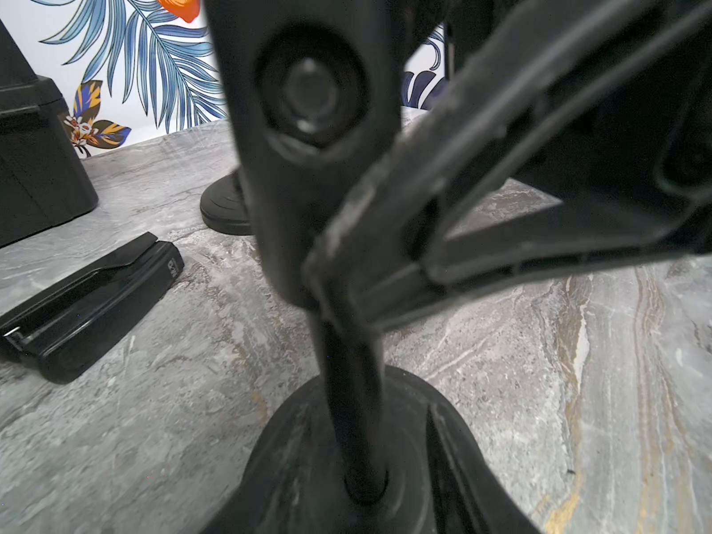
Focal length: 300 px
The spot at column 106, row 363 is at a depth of 7.5 in.
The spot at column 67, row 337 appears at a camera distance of 6.9 in.
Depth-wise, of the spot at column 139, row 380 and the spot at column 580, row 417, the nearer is the spot at column 580, row 417.
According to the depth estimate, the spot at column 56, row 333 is 7.0 in from the camera.
